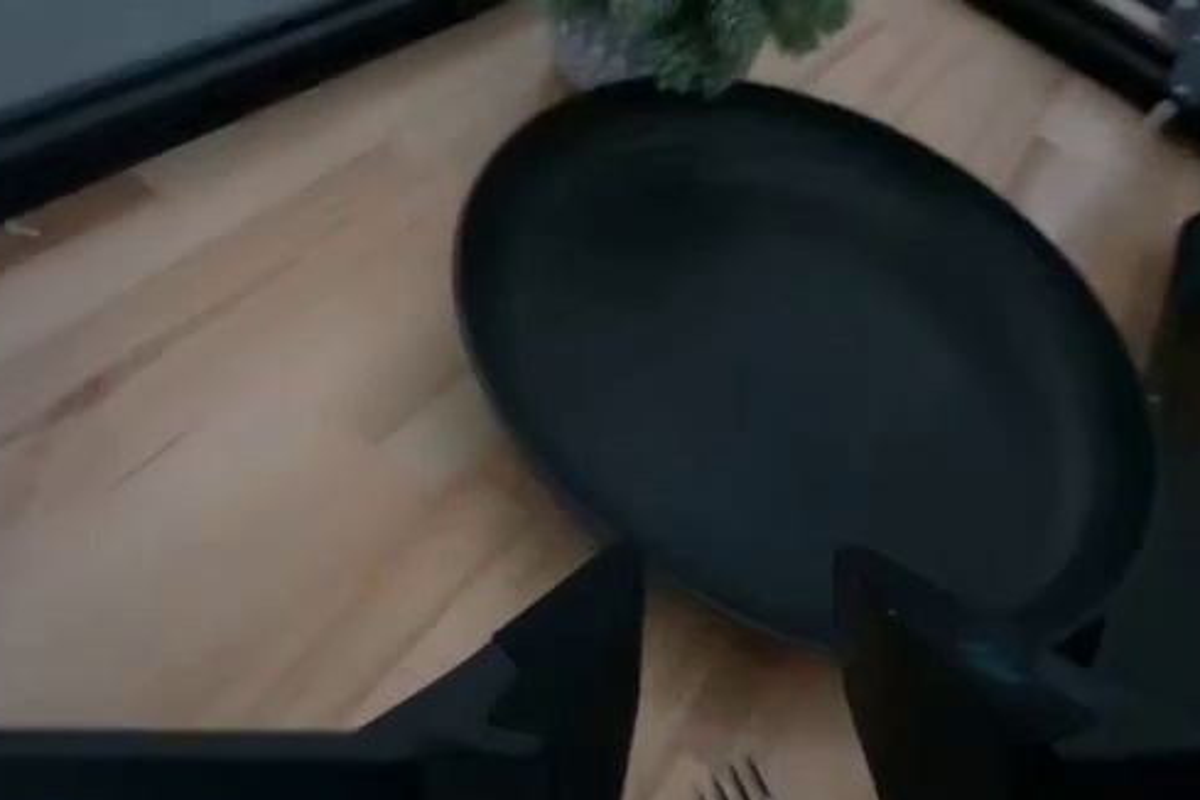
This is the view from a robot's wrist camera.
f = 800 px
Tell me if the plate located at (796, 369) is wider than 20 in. No.
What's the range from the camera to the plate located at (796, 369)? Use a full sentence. The estimated depth of the plate located at (796, 369) from the camera is 11 in.
